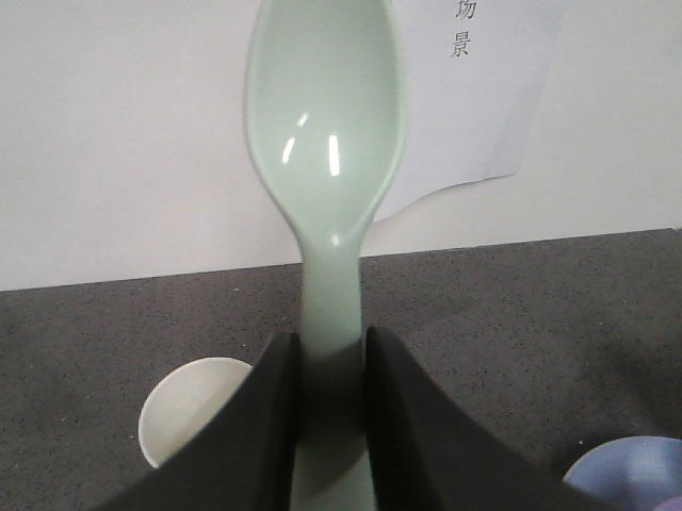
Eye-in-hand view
> I'm trying to figure out how much farther back the spot at 103,291 is than the spot at 487,482. Any idea (cm)? Tell me briefly.
Depth-wise, the spot at 103,291 exceeds the spot at 487,482 by 55.9 centimeters.
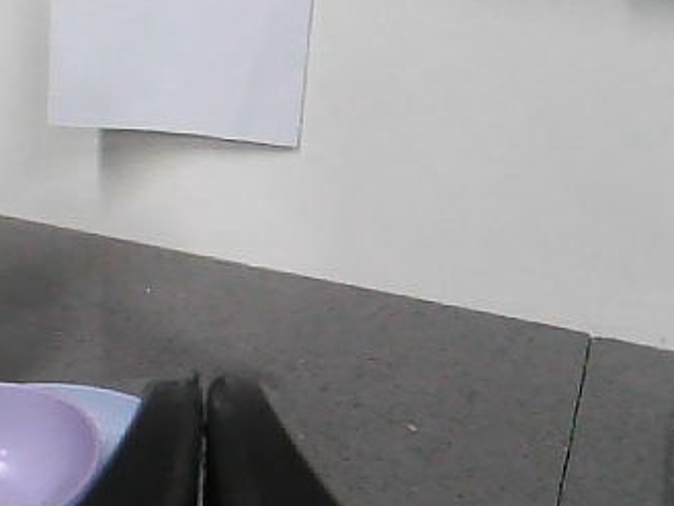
> I'm trying to figure out how much farther back the spot at 209,21 is than the spot at 646,459. Any idea (cm)? Tell me briefly.
Depth-wise, the spot at 209,21 exceeds the spot at 646,459 by 14.2 centimeters.
